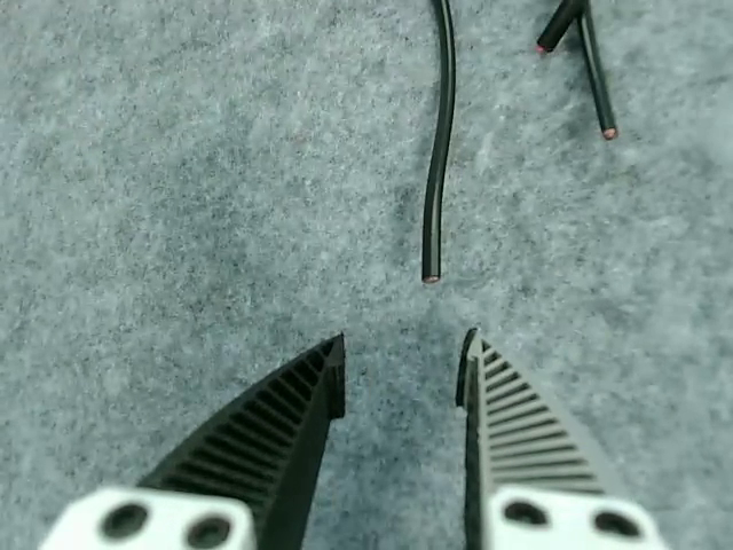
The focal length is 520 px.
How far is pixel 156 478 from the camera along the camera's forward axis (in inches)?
3.26

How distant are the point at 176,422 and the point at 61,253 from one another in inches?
3.22

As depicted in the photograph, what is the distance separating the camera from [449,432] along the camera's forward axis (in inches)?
5.33

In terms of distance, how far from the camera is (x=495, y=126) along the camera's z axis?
142 millimetres

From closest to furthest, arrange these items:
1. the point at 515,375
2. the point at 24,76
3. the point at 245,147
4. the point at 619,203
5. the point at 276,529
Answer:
the point at 276,529 < the point at 515,375 < the point at 619,203 < the point at 245,147 < the point at 24,76

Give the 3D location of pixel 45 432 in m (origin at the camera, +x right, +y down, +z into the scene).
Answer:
(-0.115, 0.056, 0.186)

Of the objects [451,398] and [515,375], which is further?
[451,398]

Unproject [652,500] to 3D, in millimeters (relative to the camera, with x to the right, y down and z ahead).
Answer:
(65, 51, 118)

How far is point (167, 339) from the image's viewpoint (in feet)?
0.563

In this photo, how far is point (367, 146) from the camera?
155 mm

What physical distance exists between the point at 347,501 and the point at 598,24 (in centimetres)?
14.3

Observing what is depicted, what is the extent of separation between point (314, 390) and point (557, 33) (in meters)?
0.108

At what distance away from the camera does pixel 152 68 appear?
7.49 inches

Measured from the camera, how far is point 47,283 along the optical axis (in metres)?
0.195

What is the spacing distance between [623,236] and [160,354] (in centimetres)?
14.3

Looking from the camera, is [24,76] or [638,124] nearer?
[638,124]

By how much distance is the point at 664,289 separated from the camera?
0.122 metres

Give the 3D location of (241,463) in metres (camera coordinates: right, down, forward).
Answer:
(-0.021, 0.032, 0.089)

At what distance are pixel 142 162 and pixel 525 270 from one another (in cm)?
13.8

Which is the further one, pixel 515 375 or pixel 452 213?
pixel 452 213

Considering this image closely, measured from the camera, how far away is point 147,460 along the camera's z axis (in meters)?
0.168

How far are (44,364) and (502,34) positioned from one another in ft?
0.625

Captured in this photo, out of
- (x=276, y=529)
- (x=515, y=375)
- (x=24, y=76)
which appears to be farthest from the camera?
(x=24, y=76)
